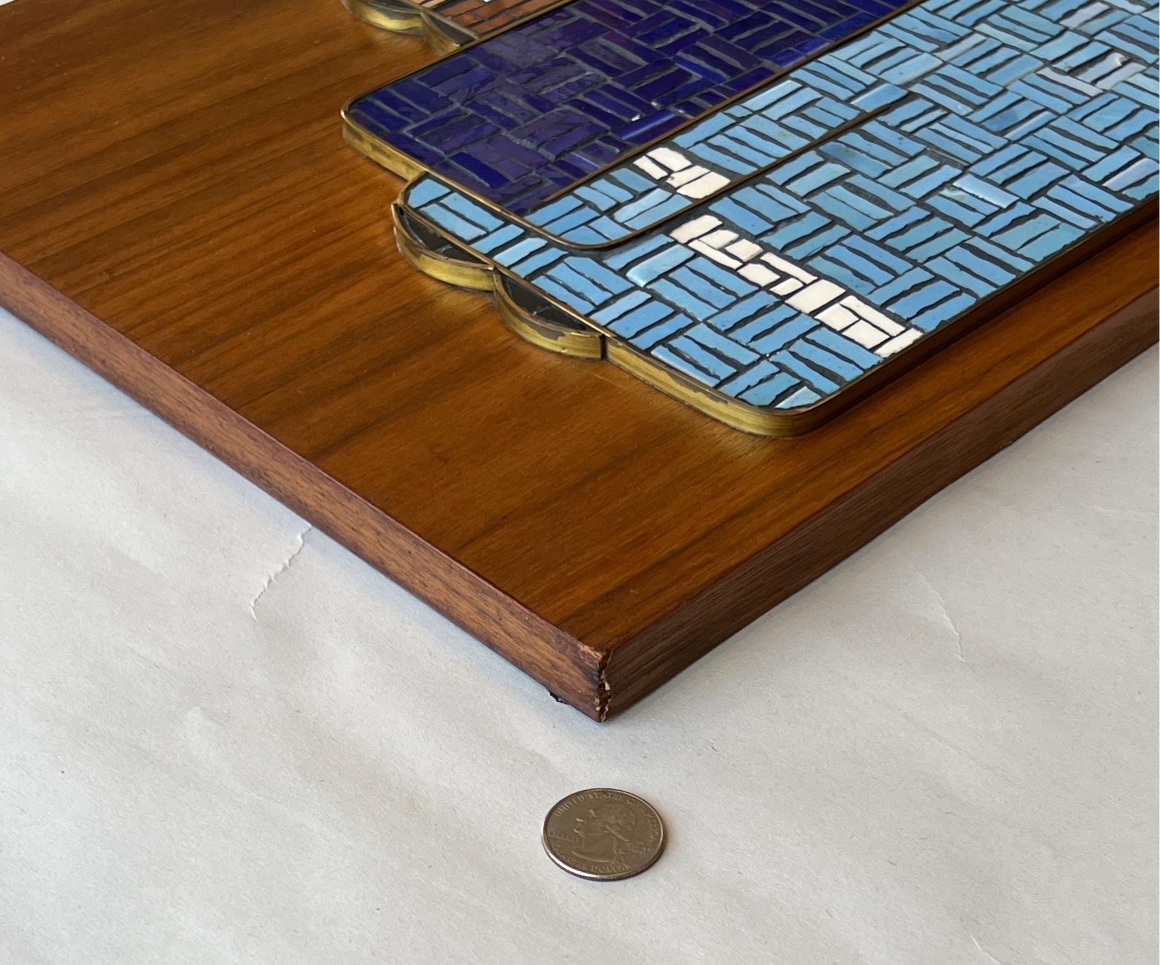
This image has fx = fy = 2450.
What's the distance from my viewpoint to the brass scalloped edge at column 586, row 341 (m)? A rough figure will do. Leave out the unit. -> 0.57
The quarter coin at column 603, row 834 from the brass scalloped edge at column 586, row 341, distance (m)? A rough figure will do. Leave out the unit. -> 0.12
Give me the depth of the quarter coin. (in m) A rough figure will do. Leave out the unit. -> 0.50
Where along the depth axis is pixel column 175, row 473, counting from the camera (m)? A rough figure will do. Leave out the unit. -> 0.58
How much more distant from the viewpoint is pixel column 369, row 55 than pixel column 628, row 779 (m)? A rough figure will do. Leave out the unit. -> 0.17
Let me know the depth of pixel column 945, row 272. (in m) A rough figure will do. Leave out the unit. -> 0.58
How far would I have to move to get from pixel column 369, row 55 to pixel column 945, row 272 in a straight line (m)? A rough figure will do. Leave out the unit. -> 0.19
